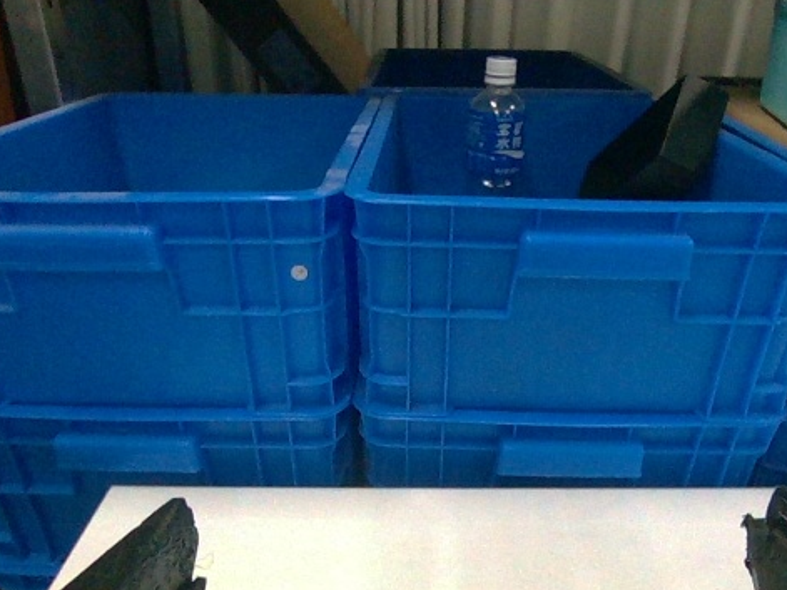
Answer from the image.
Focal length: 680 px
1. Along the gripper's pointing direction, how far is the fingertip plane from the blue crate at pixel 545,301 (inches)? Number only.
12.6
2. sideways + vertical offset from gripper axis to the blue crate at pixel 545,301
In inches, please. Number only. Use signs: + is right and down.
+2.9, +4.4
